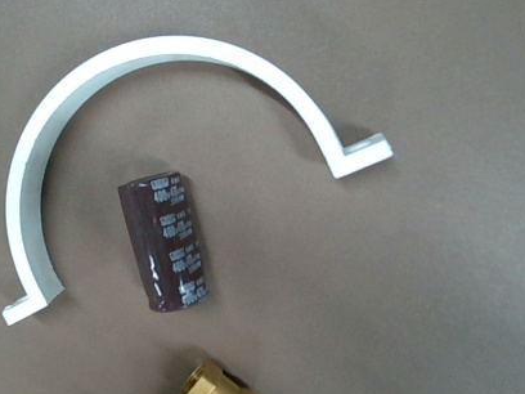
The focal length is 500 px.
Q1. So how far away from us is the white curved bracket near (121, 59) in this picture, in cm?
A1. 21.4

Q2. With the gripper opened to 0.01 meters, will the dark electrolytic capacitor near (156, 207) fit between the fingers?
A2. No.

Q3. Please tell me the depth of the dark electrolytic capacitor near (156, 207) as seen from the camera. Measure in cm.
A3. 22.1

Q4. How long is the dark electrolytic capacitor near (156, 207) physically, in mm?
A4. 61

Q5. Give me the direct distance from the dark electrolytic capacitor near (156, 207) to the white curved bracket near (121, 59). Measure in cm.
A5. 6.5

